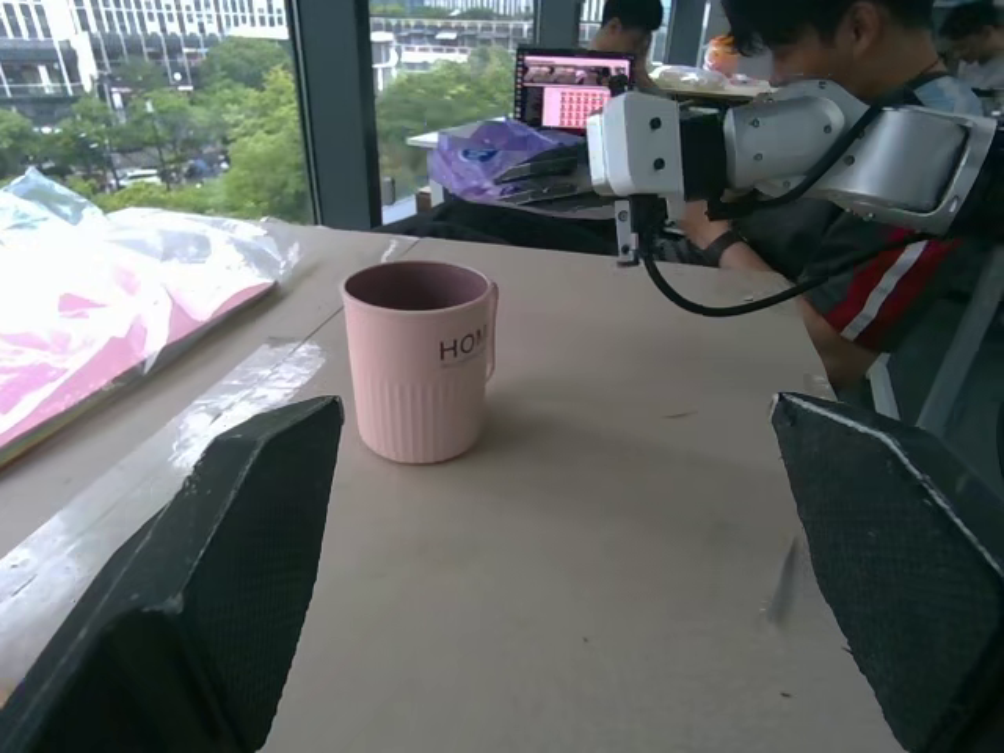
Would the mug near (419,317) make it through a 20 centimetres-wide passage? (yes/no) Yes
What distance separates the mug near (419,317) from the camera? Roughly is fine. 31 centimetres
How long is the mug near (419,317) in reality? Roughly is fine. 12 centimetres
